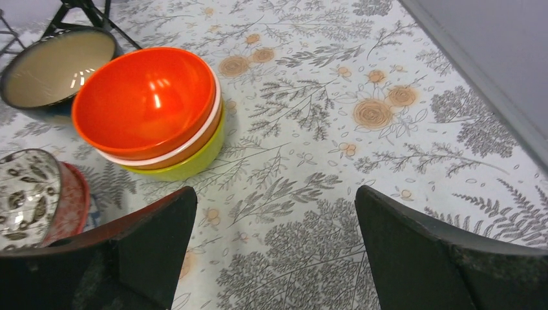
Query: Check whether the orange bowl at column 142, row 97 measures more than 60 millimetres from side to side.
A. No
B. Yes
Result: B.
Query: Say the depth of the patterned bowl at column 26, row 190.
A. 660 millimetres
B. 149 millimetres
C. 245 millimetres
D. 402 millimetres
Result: C.
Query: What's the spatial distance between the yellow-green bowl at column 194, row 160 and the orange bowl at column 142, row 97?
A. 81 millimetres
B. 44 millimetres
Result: A.
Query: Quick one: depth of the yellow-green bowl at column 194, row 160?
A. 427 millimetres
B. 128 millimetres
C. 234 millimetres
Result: C.
